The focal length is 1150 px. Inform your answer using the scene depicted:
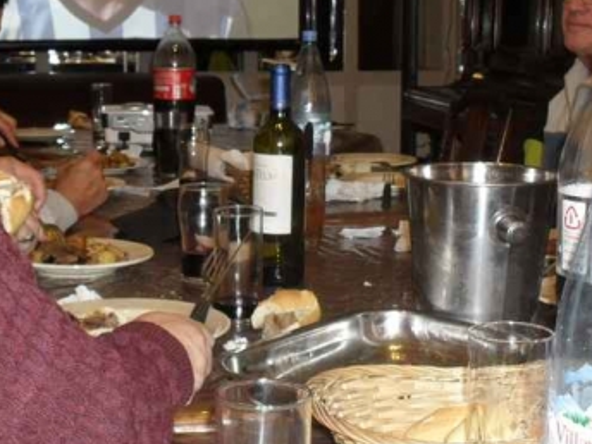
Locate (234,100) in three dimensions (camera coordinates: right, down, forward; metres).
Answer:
(-0.25, -0.49, 4.67)

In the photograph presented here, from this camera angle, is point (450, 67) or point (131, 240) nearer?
point (131, 240)

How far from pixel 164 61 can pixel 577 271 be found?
4.23m

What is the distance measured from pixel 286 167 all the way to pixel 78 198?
0.83m

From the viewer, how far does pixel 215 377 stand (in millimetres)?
1297

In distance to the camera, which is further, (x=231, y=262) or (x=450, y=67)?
(x=450, y=67)

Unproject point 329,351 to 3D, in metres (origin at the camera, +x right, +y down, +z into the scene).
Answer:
(0.03, 0.13, 1.21)

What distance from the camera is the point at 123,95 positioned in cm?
664

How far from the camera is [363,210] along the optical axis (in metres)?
2.46

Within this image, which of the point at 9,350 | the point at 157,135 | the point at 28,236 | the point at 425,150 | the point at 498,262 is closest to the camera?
the point at 9,350

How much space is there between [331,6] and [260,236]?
6571 mm

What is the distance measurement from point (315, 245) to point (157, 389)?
41.1 inches

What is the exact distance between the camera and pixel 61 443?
0.95m

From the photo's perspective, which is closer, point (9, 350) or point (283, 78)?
point (9, 350)

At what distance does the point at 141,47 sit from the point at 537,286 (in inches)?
246

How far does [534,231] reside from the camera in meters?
1.29

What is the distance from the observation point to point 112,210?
2.57 m

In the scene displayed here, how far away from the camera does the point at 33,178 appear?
2.00 m

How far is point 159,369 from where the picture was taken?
1103 mm

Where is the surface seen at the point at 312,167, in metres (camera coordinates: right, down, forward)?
(0.03, -0.10, 2.20)

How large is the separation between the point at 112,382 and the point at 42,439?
8 centimetres

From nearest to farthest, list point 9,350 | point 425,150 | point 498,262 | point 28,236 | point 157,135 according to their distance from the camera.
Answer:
point 9,350, point 498,262, point 28,236, point 157,135, point 425,150

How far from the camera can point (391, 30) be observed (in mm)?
8090
